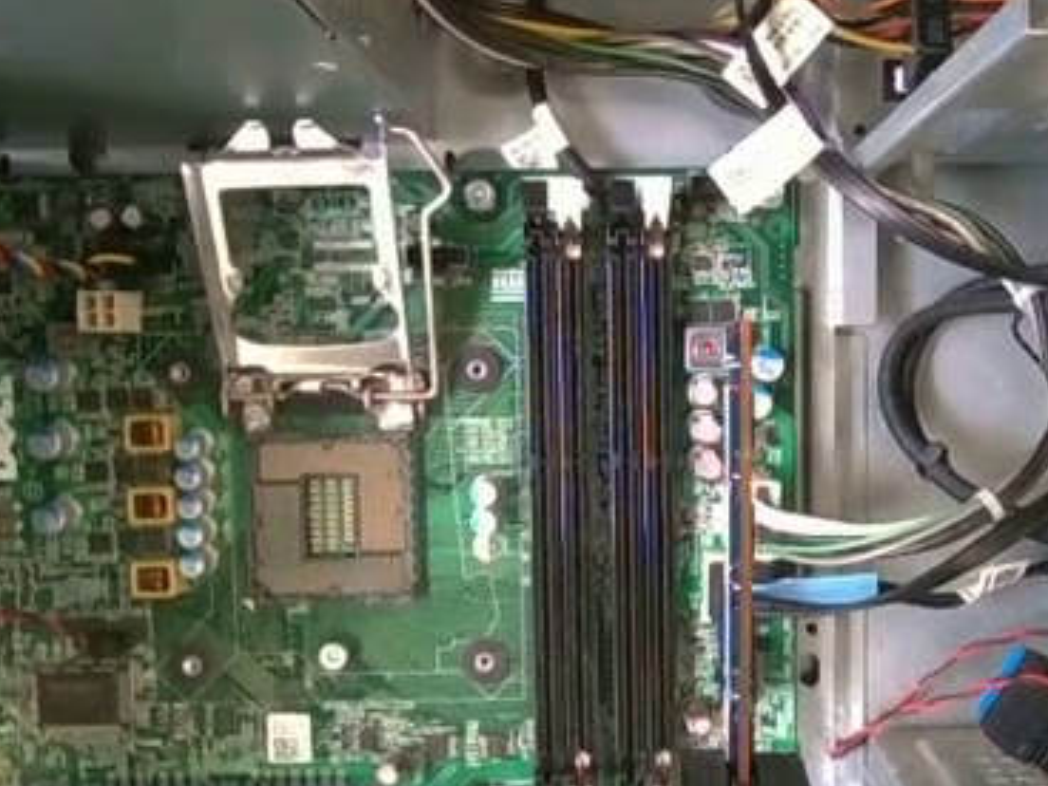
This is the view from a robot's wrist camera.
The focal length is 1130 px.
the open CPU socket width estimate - 40 mm
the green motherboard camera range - 290 mm
